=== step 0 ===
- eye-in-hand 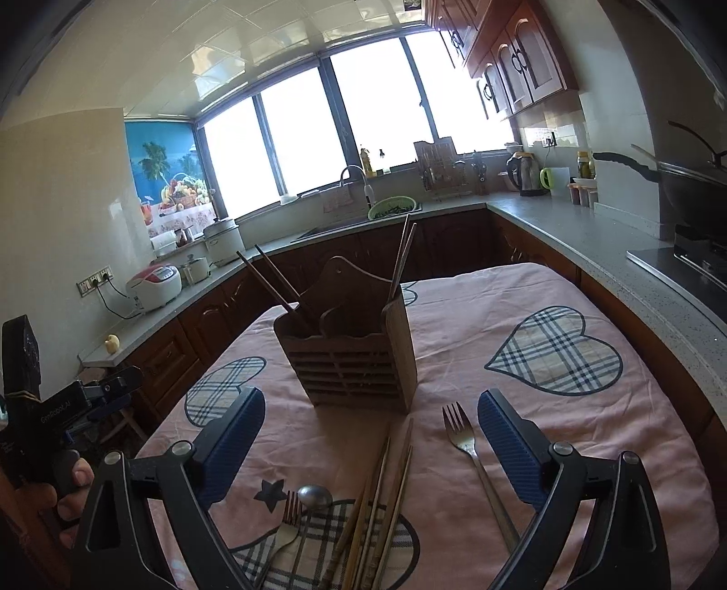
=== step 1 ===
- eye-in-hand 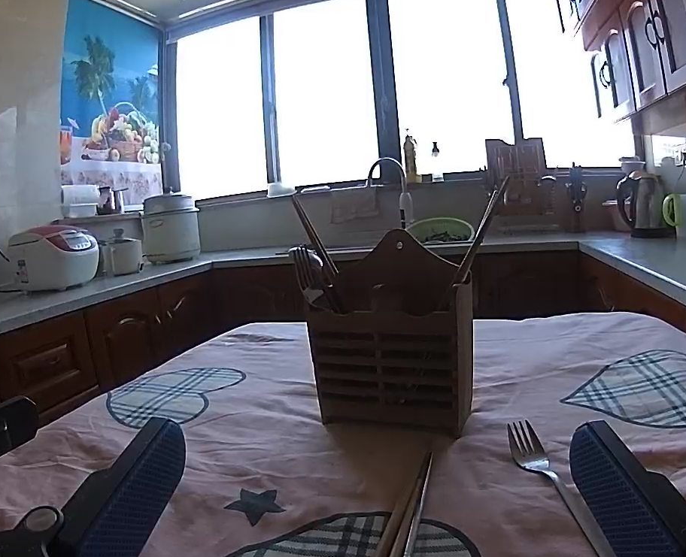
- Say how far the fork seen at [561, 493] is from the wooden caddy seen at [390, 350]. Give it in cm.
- 19.8 cm
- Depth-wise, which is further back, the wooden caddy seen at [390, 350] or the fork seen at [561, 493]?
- The wooden caddy
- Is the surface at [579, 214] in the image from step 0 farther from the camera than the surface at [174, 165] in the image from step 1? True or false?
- False
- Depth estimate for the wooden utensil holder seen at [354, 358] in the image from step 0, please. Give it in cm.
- 31.2 cm
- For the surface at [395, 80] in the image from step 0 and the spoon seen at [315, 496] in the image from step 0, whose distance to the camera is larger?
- The surface at [395, 80] in the image from step 0
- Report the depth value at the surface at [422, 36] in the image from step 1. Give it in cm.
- 222.7 cm
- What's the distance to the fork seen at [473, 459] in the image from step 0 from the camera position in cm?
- 24.0 cm
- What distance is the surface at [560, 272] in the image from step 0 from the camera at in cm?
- 61.6 cm
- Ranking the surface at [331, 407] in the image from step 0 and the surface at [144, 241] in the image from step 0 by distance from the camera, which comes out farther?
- The surface at [144, 241] in the image from step 0
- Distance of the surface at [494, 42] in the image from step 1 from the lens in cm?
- 213.0 cm
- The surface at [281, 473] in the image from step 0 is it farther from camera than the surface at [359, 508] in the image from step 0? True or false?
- True
